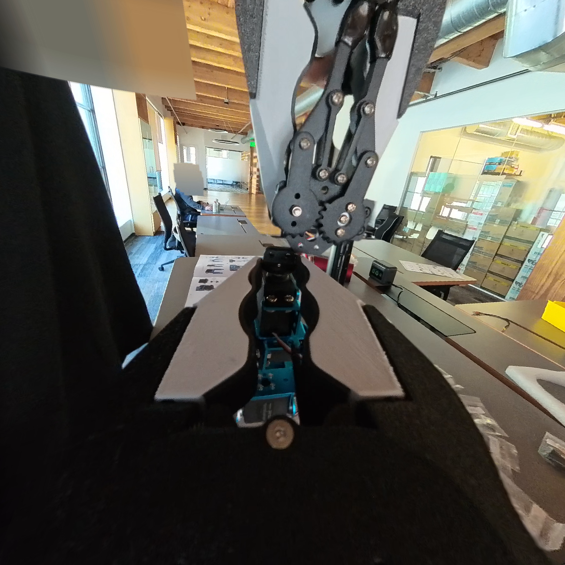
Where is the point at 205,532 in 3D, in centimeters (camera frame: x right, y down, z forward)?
(-1.3, 4.1, 3.9)

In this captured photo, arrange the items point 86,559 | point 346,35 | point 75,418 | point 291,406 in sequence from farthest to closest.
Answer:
point 75,418, point 291,406, point 346,35, point 86,559

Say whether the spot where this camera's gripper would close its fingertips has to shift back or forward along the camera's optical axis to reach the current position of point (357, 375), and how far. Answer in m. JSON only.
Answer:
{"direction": "back", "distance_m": 0.084}

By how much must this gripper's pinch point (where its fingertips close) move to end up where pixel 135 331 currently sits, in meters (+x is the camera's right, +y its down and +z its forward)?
(-0.239, 0.096, 0.236)

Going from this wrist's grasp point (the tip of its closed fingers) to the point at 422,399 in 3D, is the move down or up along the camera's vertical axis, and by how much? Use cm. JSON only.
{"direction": "down", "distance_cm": 4.6}

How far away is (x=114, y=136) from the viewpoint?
387.4 centimetres

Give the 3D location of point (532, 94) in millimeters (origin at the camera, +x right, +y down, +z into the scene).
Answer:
(3248, -2445, 3080)

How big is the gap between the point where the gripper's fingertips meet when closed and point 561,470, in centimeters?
42.8

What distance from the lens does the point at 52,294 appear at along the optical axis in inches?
9.24

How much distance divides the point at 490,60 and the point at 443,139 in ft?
3.513

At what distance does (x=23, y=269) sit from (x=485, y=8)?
133.62 inches

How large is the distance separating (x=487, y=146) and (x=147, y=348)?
5.327 m

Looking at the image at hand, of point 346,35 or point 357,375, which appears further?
point 346,35

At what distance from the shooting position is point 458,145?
4106 millimetres

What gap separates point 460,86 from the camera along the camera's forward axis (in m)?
3.924

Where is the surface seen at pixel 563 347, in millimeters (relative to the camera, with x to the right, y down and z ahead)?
(1200, 279, 1014)

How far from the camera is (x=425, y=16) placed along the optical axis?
0.374ft

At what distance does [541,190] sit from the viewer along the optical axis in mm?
3146

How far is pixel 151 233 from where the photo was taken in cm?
460.9

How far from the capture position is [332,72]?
104mm

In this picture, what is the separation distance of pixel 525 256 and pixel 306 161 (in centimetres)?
463.0

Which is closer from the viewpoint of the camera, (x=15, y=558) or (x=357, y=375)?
(x=15, y=558)

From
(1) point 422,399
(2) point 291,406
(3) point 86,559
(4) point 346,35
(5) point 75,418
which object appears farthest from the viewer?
(5) point 75,418

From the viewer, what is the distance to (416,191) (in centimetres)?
491.9

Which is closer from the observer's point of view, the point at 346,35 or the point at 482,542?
the point at 482,542

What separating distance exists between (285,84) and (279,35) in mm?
18

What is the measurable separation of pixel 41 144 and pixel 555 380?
2.411 ft
